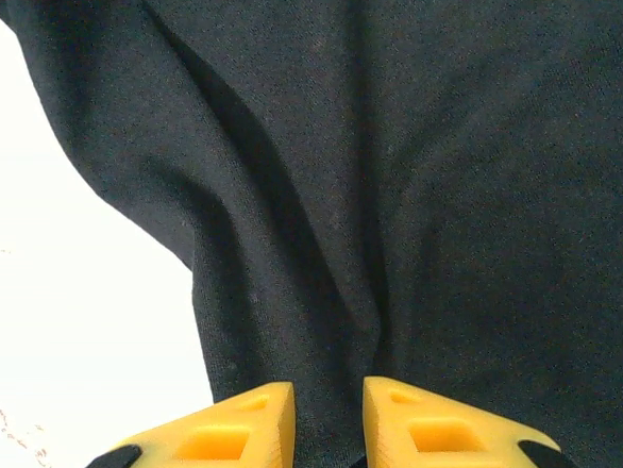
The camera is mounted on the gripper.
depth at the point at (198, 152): 141 millimeters
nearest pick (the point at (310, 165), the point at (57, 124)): the point at (310, 165)
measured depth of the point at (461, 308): 126 millimeters
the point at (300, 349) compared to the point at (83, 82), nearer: the point at (300, 349)
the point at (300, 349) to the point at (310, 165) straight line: 59 millimeters
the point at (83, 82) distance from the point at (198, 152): 54 millimeters
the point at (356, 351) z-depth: 134 millimeters
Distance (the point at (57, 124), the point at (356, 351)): 135 millimeters
